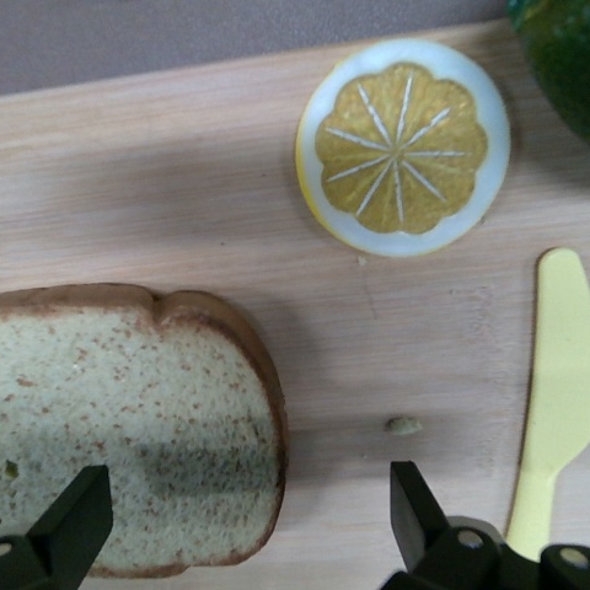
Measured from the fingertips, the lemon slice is 12 cm away.
